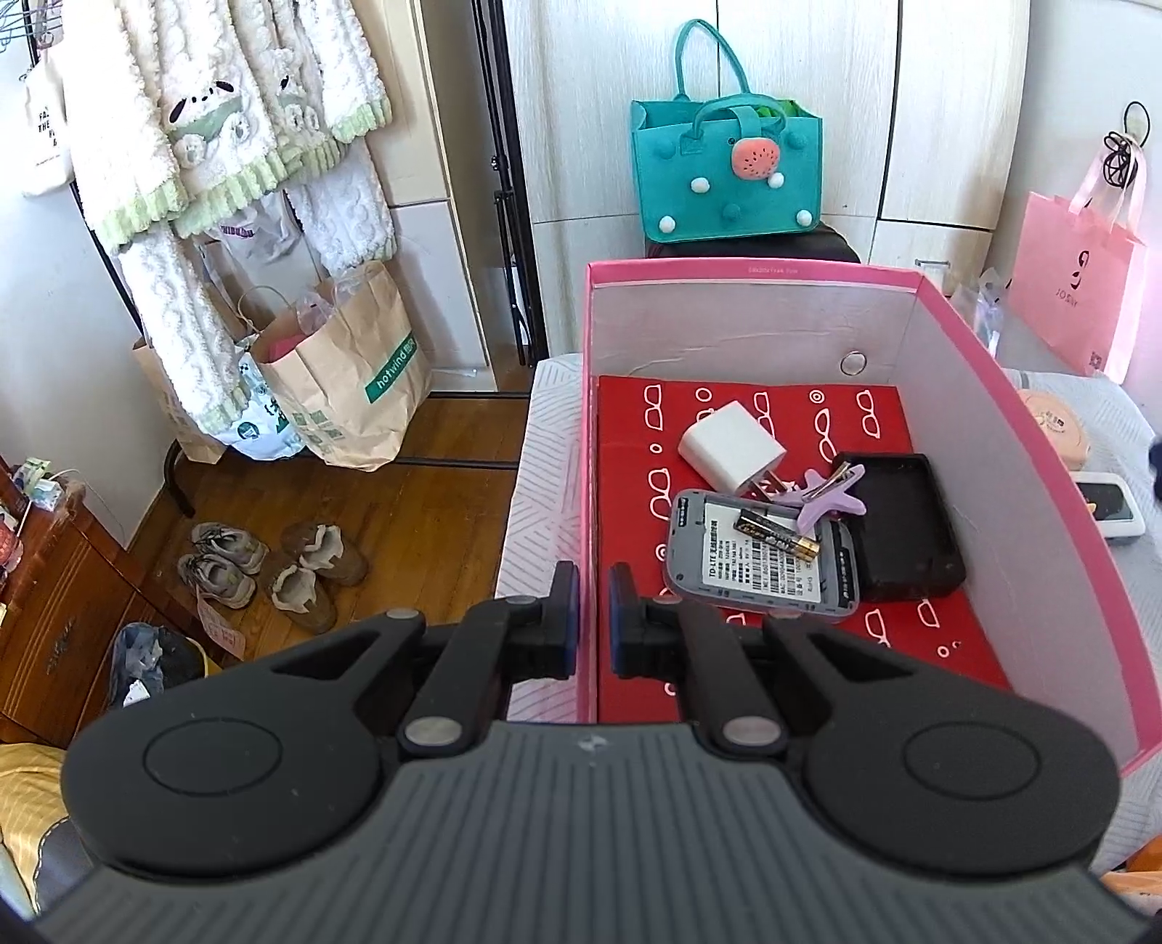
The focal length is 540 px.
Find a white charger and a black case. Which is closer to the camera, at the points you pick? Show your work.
White charger: pixel (728, 447), depth ≈ 27.8 cm
Black case: pixel (905, 542), depth ≈ 24.3 cm
Depths: 24.3 < 27.8
Closer: black case
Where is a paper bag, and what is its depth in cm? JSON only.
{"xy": [353, 385], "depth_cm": 96.0}
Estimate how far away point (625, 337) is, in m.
0.32
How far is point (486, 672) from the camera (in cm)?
7.4
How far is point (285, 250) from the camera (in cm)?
109.8
